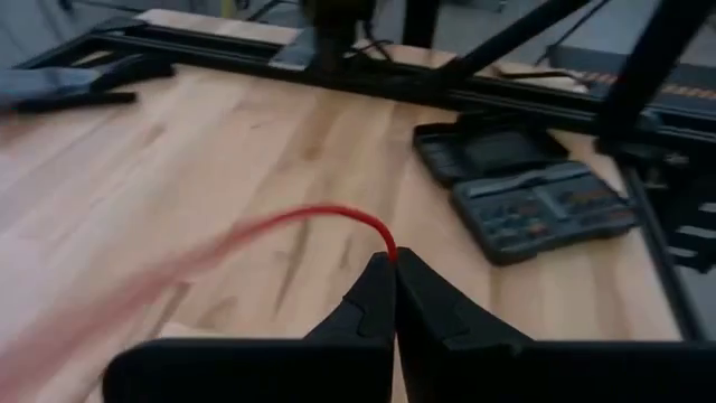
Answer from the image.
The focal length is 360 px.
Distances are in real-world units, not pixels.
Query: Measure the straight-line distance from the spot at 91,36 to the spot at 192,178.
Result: 369 mm
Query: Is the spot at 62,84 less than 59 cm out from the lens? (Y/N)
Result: Y
